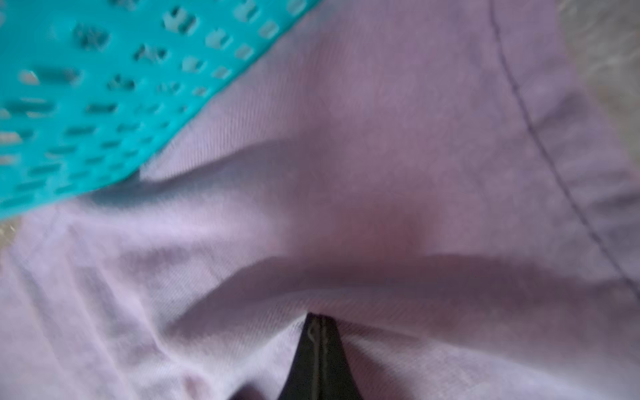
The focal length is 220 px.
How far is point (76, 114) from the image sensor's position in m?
0.066

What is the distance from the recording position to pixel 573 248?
0.071 meters

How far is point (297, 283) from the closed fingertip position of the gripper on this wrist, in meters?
0.016

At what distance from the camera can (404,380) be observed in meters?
0.086

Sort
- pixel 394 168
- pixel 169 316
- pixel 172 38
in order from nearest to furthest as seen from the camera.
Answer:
pixel 172 38 < pixel 394 168 < pixel 169 316

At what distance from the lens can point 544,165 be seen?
0.071 metres

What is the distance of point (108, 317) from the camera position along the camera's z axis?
130mm

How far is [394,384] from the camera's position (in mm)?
87

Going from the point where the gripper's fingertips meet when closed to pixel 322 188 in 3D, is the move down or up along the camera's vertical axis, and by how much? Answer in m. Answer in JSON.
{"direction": "up", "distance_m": 0.053}

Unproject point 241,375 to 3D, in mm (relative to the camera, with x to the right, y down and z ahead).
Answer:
(-36, 81, 108)

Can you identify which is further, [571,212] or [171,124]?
[171,124]

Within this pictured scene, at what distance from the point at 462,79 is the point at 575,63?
0.028m

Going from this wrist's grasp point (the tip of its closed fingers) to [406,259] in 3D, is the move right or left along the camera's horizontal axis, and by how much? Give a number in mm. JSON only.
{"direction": "right", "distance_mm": 37}

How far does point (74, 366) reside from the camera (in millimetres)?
144

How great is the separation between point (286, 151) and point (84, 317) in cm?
16.1

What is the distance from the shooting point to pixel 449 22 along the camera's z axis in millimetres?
74

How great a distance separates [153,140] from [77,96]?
0.040 metres

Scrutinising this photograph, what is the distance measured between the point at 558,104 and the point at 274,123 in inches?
3.77

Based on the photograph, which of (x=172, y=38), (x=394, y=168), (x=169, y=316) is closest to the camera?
(x=172, y=38)

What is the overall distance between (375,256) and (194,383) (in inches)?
4.48

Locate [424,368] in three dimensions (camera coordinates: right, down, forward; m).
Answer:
(0.041, 0.061, 0.084)

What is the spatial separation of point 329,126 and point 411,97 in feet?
0.103

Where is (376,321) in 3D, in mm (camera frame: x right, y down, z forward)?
(23, 45, 85)

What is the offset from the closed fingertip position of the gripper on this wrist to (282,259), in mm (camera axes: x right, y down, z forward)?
(-14, -23, 8)

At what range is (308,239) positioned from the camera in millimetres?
97

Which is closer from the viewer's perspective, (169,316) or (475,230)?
(475,230)
